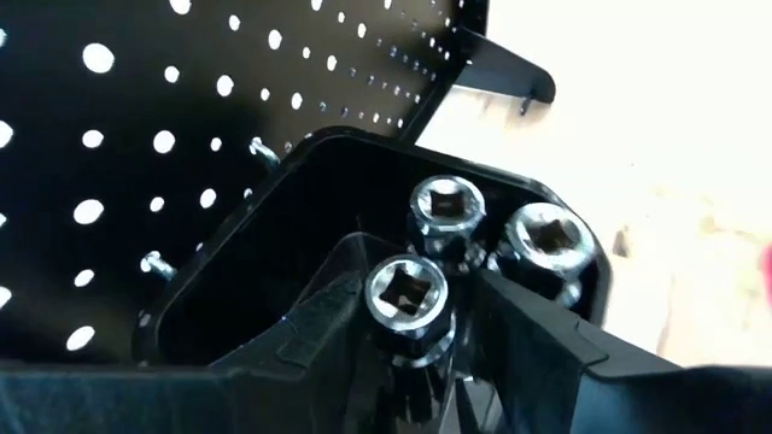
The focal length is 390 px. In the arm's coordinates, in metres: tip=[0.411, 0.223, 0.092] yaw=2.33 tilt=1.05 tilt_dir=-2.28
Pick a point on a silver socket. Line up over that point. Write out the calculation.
Silver socket: at (405, 293)
Where the gripper would land: (424, 288)
Error right in the image ≈ -0.004 m
Error up in the image ≈ -0.007 m
Image right, in the arm's axes = (cos(yaw), sin(yaw)) = (cos(2.33), sin(2.33)) = (-0.688, 0.725)
Image up, in the arm's axes = (-sin(yaw), cos(yaw)) = (-0.725, -0.688)
Move = error right × image right + error up × image up = -0.004 × (-0.688, 0.725) + (-0.007) × (-0.725, -0.688) = (0.008, 0.002) m
Target = tip + move = (0.411, 0.223) + (0.008, 0.002) = (0.419, 0.225) m
Distance to move = √(0.008² + 0.002²) = 0.008 m
Lined up before moving (within 0.02 m)? 0.008 < 0.02, so yes
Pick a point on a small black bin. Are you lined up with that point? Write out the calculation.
Small black bin: at (290, 229)
Where the gripper would land: (424, 288)
Error right in the image ≈ -0.048 m
Error up in the image ≈ 0.033 m
Image right, in the arm's axes = (cos(yaw), sin(yaw)) = (cos(2.33), sin(2.33)) = (-0.688, 0.725)
Image up, in the arm's axes = (-sin(yaw), cos(yaw)) = (-0.725, -0.688)
Move = error right × image right + error up × image up = -0.048 × (-0.688, 0.725) + 0.033 × (-0.725, -0.688) = (0.009, -0.058) m
Target = tip + move = (0.411, 0.223) + (0.009, -0.058) = (0.420, 0.165) m
Distance to move = √(0.009² + (-0.058)²) = 0.059 m
Lined up (within 0.02 m)? 0.059 ≥ 0.02, so no
